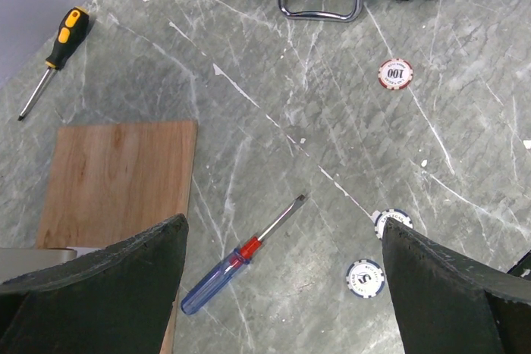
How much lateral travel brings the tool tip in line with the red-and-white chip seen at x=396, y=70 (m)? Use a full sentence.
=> Seen from the wrist camera, the red-and-white chip seen at x=396, y=70 is offset from the fingertips by 0.121 m right.
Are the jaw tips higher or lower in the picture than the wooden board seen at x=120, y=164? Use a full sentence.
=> The jaw tips are lower in the picture.
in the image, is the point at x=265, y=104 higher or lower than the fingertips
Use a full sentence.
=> In the image, the point at x=265, y=104 appears higher than the fingertips.
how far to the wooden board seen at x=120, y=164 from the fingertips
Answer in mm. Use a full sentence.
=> The straight-line distance between the gripper tips and the wooden board seen at x=120, y=164 is 375 mm.
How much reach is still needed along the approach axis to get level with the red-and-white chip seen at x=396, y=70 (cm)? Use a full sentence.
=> In the gripper's forward direction, the gap from the tips to the red-and-white chip seen at x=396, y=70 measures 27.3 cm.
